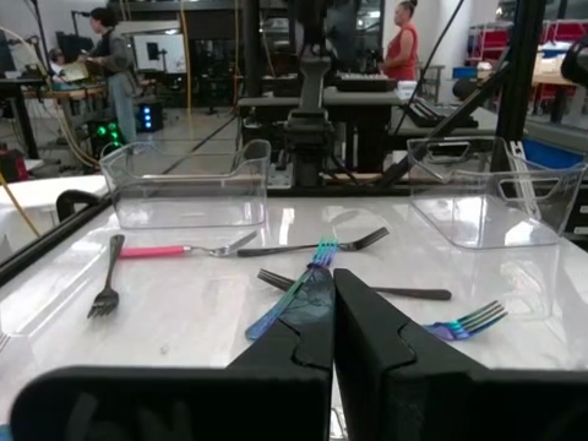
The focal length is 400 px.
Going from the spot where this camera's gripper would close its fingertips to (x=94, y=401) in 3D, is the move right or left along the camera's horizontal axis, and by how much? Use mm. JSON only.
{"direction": "left", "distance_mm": 27}

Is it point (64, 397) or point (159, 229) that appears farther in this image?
point (159, 229)

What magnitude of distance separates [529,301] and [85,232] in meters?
0.59

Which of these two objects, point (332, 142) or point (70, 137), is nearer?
point (332, 142)

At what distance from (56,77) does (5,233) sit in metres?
3.16

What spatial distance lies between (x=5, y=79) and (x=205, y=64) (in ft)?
7.56

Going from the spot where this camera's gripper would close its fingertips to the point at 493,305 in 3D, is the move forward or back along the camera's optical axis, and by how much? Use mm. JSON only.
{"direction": "forward", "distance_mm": 278}

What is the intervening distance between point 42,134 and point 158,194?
445.6cm

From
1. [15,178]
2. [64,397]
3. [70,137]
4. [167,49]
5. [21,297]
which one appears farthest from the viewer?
[167,49]

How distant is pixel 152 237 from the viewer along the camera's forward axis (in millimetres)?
572

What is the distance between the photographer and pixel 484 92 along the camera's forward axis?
689mm

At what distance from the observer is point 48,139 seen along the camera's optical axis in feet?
13.97

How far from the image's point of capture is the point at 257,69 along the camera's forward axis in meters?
1.18

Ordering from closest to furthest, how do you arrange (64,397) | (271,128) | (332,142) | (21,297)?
(64,397), (21,297), (332,142), (271,128)

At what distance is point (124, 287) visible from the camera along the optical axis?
44.4 cm

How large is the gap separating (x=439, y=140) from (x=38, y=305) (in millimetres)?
668

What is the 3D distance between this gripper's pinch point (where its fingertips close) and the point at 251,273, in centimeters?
36.7

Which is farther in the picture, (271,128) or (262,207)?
(271,128)

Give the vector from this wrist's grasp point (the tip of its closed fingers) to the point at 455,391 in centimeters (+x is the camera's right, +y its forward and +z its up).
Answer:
(0.7, -7.0, 0.3)

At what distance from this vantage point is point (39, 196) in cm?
156.2

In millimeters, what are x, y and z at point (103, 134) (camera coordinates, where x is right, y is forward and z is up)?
(-2145, 4441, 972)

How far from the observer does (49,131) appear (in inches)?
168.68

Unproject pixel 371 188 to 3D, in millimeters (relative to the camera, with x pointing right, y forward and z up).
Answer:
(143, 736, 60)

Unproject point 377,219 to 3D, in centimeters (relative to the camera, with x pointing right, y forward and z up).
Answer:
(13.0, 61.7, 0.1)

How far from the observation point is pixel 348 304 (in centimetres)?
8.2

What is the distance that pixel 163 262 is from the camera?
0.50 m

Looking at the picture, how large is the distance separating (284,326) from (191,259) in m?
0.45
